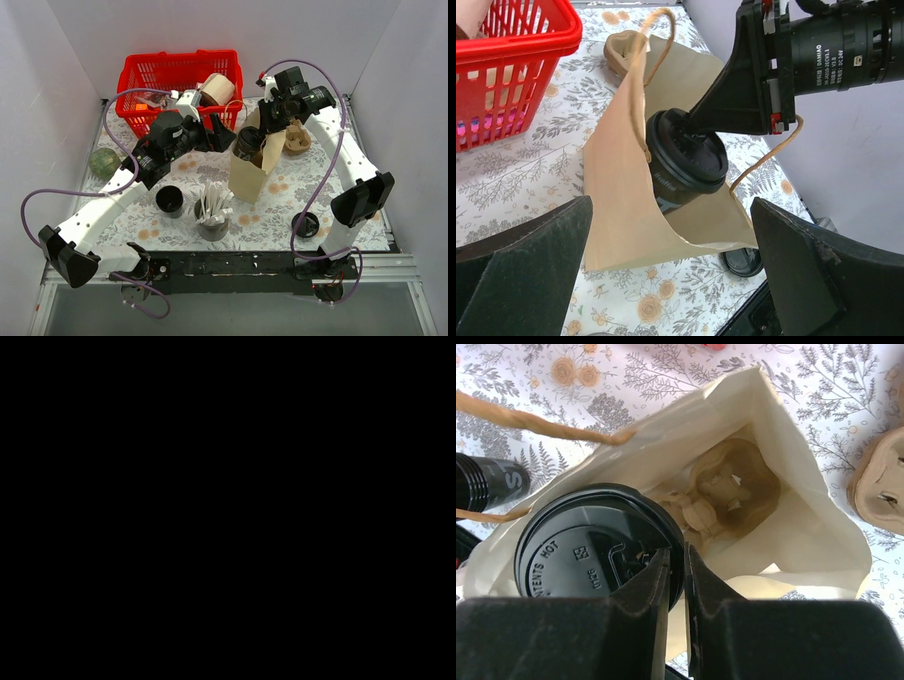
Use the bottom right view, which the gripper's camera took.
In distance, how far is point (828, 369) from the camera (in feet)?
1.060

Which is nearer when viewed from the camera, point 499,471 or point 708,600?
point 708,600

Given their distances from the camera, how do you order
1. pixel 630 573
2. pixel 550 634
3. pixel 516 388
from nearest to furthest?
pixel 550 634 → pixel 630 573 → pixel 516 388

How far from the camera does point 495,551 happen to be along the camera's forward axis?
0.525 ft

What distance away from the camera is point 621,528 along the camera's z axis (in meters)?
0.134

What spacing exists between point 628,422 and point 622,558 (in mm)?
300

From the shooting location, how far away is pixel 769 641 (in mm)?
31

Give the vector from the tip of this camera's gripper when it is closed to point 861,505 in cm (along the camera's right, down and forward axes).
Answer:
(19.3, -2.9, 13.8)

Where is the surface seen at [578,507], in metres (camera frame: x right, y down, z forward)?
(-0.048, -0.004, 0.128)

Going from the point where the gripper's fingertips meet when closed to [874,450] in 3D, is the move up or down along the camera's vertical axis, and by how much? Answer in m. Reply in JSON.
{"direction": "up", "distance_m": 0.084}

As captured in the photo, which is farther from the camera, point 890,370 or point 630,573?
point 890,370

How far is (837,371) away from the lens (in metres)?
0.322

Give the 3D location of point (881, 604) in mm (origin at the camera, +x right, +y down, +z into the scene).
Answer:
(272, 120, 367)

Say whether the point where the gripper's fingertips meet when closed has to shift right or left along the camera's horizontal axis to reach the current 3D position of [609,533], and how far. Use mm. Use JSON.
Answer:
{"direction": "left", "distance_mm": 33}

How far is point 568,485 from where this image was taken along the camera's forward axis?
146 millimetres

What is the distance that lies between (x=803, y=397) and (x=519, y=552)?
34.8 cm

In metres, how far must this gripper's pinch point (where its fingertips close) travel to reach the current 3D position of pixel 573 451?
0.338

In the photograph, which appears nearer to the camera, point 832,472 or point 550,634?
point 550,634

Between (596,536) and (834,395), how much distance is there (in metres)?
0.336

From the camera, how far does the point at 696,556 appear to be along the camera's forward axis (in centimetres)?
12.4

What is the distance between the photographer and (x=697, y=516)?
1.038 feet

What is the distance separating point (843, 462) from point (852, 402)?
71 millimetres

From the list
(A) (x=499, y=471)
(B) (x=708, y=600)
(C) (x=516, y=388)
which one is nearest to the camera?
(B) (x=708, y=600)

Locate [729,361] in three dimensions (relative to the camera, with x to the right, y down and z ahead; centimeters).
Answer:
(6.2, -19.4, 34.6)

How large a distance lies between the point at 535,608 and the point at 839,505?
38.9 centimetres

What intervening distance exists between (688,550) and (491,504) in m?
0.364

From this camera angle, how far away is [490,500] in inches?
14.49
